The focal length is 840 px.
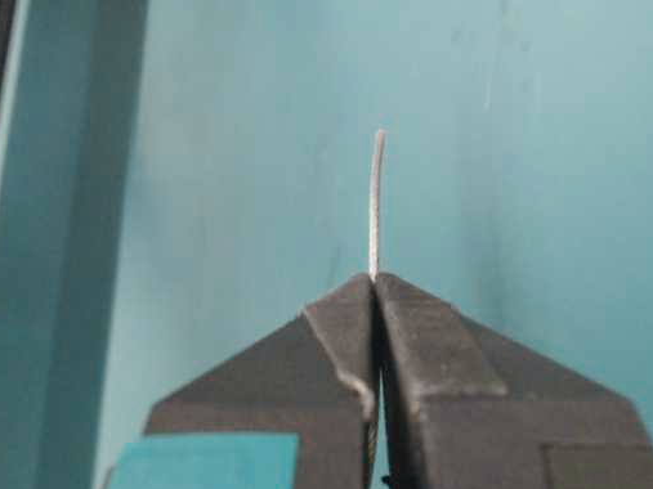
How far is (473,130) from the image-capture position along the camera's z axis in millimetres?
228

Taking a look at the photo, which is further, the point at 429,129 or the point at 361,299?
the point at 429,129

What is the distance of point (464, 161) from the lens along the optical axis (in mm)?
226

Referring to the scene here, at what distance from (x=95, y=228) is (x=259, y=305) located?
0.157 feet

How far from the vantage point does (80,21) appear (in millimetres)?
240

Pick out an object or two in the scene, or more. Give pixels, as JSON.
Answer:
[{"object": "wire", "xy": [376, 200]}]

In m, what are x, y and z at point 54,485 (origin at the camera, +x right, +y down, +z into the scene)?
(-0.065, 0.058, 0.201)

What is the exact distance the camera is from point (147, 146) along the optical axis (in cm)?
22.8

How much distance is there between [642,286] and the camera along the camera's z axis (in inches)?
8.42

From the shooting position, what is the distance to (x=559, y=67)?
0.23 m

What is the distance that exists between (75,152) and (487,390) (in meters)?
0.17

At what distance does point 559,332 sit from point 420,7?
0.329ft

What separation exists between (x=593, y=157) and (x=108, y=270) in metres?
0.13

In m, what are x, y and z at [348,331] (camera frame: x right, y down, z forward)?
(0.003, 0.011, 0.109)

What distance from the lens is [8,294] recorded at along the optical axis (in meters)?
0.22

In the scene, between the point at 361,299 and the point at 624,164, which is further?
the point at 624,164

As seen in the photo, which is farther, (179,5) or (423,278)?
(179,5)

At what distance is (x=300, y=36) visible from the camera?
9.36 inches
